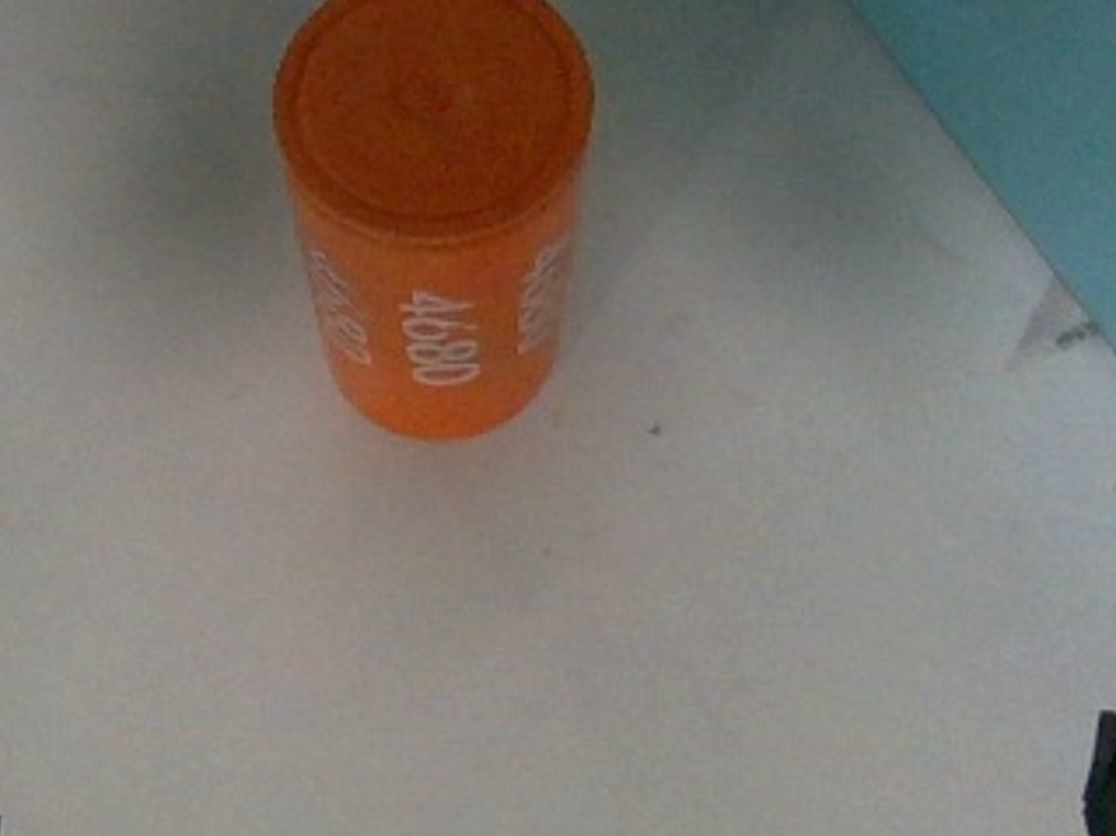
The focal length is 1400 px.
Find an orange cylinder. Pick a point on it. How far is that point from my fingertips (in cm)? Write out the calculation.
Where the fingertips would meet: at (468, 777), depth ≈ 10.0 cm
Orange cylinder: at (432, 99), depth ≈ 19.4 cm
Forward = object depth − fingertip depth = 19.4 − 10.0 = 9.4 cm
Right of the fingertips ≈ 0.2 cm
Down from the fingertips ≈ -7.3 cm
Distance = √(forward² + right² + down²) = √(9.4² + 0.2² + (-7.3)²) = 11.9 cm
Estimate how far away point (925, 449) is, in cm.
25.6
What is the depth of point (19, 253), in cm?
27.8
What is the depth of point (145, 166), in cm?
28.2
